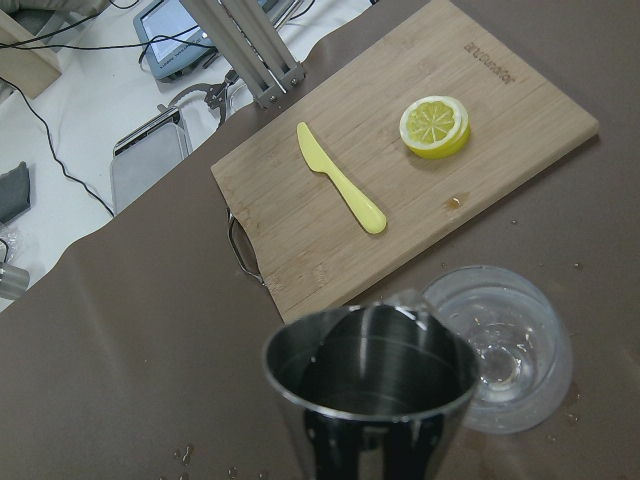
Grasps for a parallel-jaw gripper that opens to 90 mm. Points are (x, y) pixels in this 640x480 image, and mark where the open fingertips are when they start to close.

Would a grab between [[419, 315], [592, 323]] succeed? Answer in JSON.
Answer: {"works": true}

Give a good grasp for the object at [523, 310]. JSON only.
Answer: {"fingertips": [[436, 405], [568, 300]]}

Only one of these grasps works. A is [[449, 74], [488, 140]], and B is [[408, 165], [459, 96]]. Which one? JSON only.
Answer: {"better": "B", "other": "slips"}

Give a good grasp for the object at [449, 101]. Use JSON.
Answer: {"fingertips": [[394, 146], [479, 114]]}

